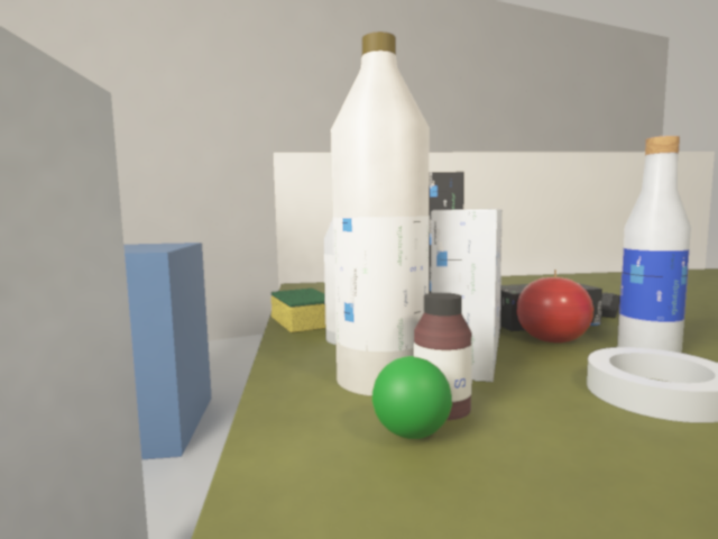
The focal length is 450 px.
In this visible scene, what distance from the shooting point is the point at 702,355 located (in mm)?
488

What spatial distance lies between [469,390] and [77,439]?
734 millimetres

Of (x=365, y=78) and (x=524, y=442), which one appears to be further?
(x=365, y=78)

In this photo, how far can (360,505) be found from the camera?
249 mm

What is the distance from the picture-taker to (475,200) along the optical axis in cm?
115.2

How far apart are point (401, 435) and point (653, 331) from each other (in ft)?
1.088

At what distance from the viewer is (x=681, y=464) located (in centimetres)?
28.3

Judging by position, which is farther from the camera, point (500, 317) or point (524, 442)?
point (500, 317)

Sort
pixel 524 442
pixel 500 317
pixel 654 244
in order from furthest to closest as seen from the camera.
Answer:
pixel 500 317 > pixel 654 244 > pixel 524 442

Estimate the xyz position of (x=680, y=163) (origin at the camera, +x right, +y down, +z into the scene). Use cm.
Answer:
(85.4, -28.2, 120.3)

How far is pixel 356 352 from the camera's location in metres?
0.398

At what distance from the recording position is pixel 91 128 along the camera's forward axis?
0.861 meters

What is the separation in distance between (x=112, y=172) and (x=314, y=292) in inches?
22.73

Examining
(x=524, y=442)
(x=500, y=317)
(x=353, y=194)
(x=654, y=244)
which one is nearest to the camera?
(x=524, y=442)

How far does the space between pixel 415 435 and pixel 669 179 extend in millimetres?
385

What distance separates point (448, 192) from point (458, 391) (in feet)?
1.200

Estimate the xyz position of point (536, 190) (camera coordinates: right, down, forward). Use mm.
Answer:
(458, -204, 1167)

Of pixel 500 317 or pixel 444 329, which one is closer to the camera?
pixel 444 329

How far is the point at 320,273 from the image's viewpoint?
1.130 metres

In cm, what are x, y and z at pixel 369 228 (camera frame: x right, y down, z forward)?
(0.9, -3.4, 37.8)

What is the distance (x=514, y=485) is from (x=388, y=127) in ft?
0.886

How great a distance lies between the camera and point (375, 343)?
1.280 ft

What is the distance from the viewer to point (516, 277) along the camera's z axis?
1054mm
